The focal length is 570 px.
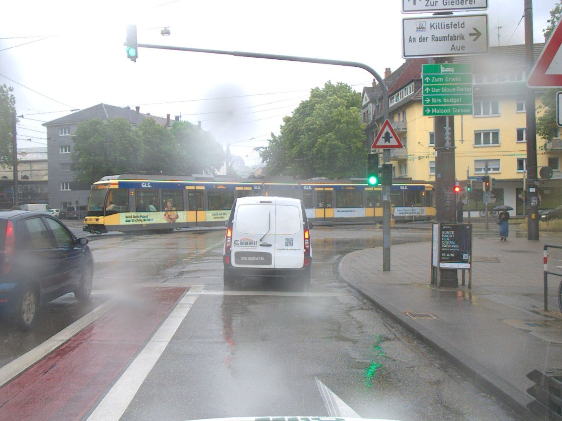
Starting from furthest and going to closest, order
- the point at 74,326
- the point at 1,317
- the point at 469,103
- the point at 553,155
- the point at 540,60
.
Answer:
the point at 553,155
the point at 469,103
the point at 74,326
the point at 1,317
the point at 540,60

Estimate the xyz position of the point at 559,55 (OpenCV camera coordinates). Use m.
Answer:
(1.85, -0.98, 3.79)

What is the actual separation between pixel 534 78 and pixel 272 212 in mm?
7174

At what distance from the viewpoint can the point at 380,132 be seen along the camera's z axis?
48.4 ft

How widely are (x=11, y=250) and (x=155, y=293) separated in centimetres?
375

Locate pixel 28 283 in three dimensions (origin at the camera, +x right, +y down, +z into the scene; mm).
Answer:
(-3043, 840, 6789)

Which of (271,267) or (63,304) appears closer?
(63,304)

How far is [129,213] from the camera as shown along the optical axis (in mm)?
31536

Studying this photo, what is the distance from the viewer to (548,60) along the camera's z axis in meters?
3.81

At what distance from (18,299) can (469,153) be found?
881 cm

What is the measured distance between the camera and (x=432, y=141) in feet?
38.8

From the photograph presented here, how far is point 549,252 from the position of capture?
29.1 feet

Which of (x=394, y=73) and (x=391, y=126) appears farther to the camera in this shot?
(x=391, y=126)

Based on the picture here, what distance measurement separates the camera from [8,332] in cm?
666

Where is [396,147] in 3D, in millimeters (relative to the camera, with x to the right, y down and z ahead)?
(3000, -1564, 14835)

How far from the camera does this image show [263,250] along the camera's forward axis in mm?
10703

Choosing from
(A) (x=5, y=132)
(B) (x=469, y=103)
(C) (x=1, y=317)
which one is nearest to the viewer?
(C) (x=1, y=317)

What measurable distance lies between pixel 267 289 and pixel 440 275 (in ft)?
12.1

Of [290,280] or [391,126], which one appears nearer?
[290,280]

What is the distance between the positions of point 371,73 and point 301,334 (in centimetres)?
534

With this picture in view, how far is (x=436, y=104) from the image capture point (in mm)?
11415

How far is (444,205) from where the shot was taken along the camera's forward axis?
38.7 ft

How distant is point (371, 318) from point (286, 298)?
2710 millimetres
